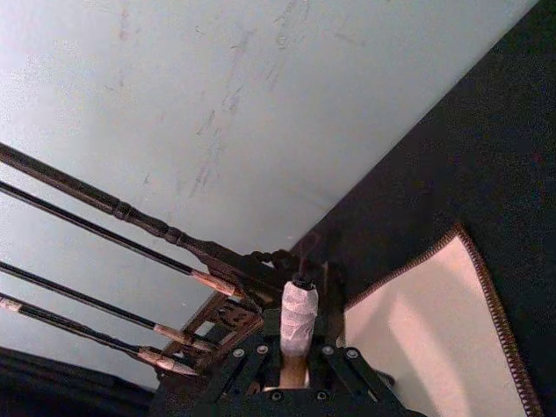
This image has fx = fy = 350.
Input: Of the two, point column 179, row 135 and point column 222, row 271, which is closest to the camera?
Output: Point column 222, row 271, it seems.
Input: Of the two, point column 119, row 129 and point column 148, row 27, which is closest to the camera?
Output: Point column 148, row 27, it seems.
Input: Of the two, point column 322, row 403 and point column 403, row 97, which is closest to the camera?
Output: Point column 322, row 403, it seems.
